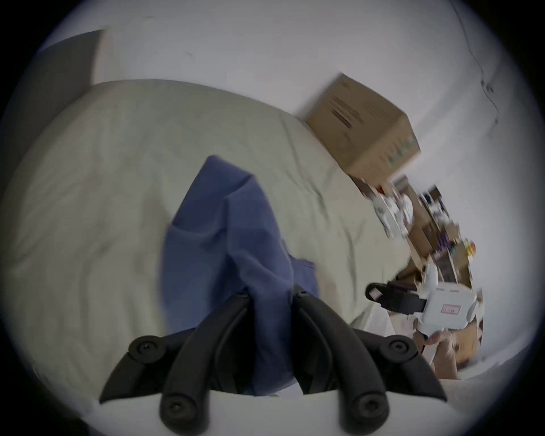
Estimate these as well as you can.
Q: Camera distance of point (317, 164)? A rough figure will do.
A: Depth: 27 in.
Q: Please report the distance between the lens and point (367, 167). A rough figure will do.
A: Estimated at 32 in.
Q: For this image, determine the depth of point (352, 109). A rough figure will do.
A: It's roughly 29 in from the lens.
Q: Measure how far point (213, 143) and point (317, 164) are from each other. A rough figure will do.
A: They're about 18 in apart.
Q: How far from point (318, 243) is point (278, 146)? A rough figure will do.
A: Around 16 in.
Q: Give me the depth of point (318, 243). A rough figure will do.
A: 16 in, roughly.
Q: In the actual world, point (317, 214) is how far from point (367, 167)? A rough figure will do.
A: My estimate is 25 in.
Q: Which sits in front relative to the camera, point (213, 143) or point (278, 146)?
A: The closer one is point (213, 143).
